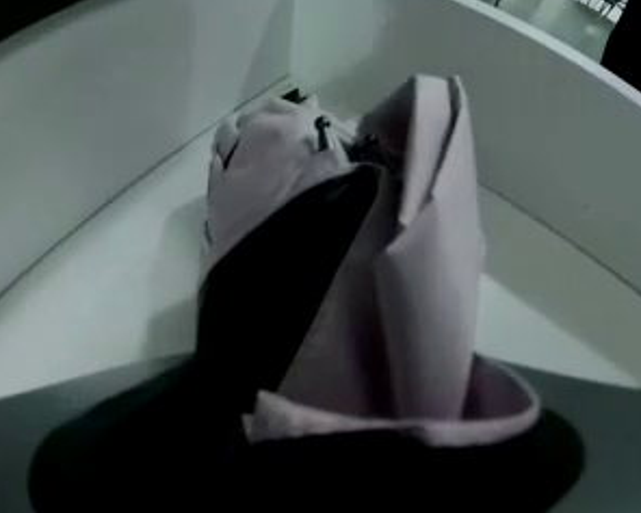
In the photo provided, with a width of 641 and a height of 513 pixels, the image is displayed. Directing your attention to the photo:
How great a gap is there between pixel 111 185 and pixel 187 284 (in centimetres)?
5.6

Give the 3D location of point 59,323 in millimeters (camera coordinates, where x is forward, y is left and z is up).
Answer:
(103, 95, -29)

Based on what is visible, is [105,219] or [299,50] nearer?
[105,219]

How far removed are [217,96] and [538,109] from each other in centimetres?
14.6

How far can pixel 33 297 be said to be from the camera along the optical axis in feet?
0.342

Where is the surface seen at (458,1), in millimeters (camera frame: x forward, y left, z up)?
(101, -57, 99)

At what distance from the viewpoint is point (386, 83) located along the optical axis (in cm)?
14.6

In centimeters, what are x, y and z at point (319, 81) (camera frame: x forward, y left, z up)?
(16.6, 0.0, 9.8)

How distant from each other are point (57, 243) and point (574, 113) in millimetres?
220

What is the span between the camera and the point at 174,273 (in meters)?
0.117

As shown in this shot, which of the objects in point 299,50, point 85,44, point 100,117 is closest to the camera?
point 85,44

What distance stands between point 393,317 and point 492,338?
7.5 centimetres

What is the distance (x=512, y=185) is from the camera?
149 mm

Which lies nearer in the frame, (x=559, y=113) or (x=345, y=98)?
(x=559, y=113)

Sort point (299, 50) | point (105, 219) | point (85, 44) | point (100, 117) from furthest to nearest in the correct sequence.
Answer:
1. point (299, 50)
2. point (105, 219)
3. point (100, 117)
4. point (85, 44)

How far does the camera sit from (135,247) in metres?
0.118

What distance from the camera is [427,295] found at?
7.9 centimetres

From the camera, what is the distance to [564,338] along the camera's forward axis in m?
0.130

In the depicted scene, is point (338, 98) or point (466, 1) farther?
point (338, 98)

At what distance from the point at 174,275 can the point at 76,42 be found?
88mm

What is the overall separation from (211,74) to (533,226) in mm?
175

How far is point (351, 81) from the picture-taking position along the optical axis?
15.6cm

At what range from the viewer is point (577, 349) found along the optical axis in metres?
0.128
